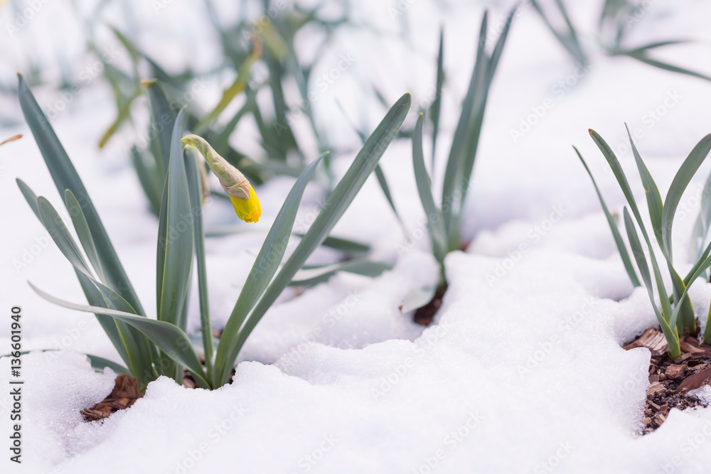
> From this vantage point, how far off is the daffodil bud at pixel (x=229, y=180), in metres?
0.353m
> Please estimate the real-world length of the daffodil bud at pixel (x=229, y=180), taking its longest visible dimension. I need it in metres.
0.068m
